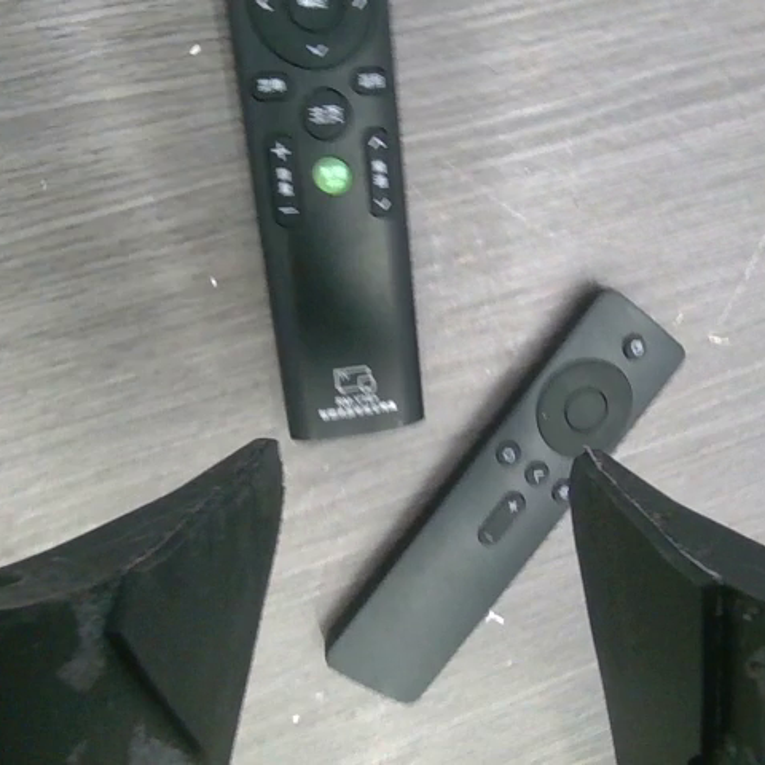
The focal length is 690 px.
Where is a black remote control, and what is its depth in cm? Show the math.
Position in the image: (309, 43)
Edges: (258, 221), (404, 206)
Size in pixels = √((404 − 258)² + (221 − 206)²) = 147 px
Actual size ≈ 3.8 cm
Distance = focal length × actual size ÷ size in pixels = 690 × 3.8 ÷ 147 = 17.8 cm
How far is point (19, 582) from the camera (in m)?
0.073
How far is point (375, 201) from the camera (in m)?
0.180
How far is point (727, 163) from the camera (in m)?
0.219
